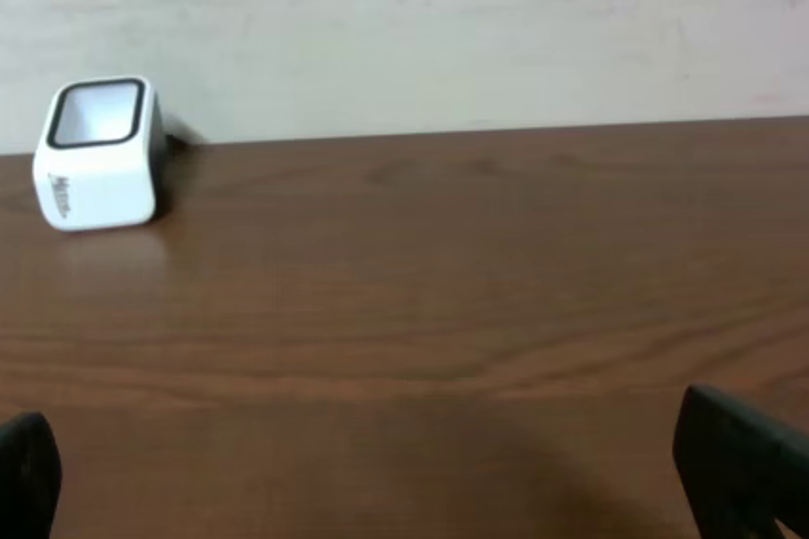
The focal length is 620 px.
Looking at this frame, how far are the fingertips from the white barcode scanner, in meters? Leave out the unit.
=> 0.425
